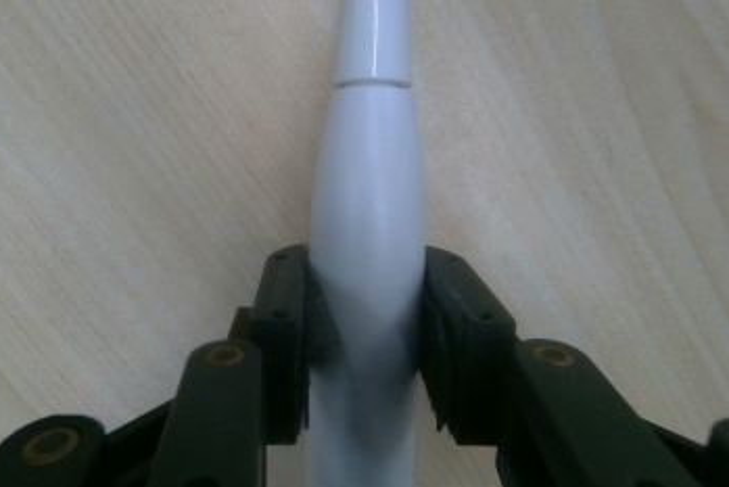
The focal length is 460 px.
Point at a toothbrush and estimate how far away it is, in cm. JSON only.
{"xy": [366, 212], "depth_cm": 8.2}
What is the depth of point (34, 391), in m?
0.122
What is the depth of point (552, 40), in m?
0.108
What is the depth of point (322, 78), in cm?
10.9
